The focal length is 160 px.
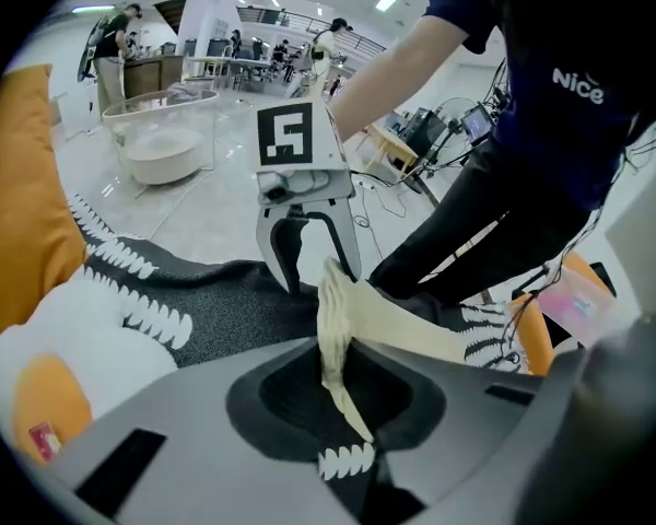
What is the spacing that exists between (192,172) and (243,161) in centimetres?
35.7

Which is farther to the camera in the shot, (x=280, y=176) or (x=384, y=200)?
(x=384, y=200)

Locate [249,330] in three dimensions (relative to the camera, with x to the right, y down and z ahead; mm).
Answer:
(-102, 89, 196)

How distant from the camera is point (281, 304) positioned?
23.5 cm

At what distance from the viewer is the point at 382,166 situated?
1.994 m

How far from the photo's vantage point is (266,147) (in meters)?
0.121

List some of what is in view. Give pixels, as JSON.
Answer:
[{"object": "bunched cloth", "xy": [338, 329]}]

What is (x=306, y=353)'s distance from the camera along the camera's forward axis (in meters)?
0.082

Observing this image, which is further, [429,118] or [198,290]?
[429,118]

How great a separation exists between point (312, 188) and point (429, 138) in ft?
9.965

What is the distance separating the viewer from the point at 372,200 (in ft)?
4.530

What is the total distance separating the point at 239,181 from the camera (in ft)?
2.830

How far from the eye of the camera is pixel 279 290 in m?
0.248

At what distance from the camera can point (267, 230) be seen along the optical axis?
17.2 centimetres

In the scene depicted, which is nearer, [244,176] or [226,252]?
[226,252]

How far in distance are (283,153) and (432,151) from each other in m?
2.943

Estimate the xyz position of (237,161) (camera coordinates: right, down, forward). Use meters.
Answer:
(-0.628, -0.696, 0.960)

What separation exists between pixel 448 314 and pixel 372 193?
1371 mm
